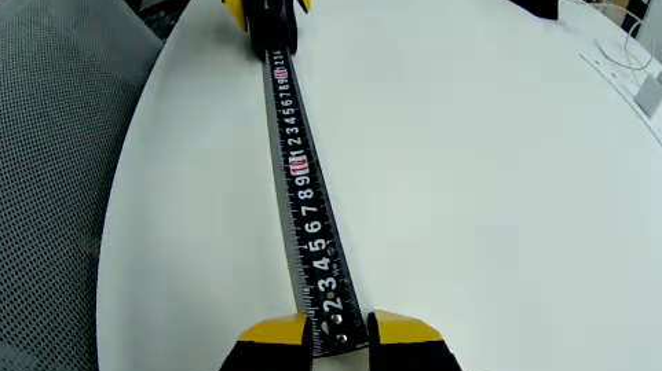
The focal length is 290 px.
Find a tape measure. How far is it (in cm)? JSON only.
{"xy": [315, 256], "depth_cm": 13.5}
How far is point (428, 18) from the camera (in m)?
0.318
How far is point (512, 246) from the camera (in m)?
0.144
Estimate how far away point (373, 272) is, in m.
0.142
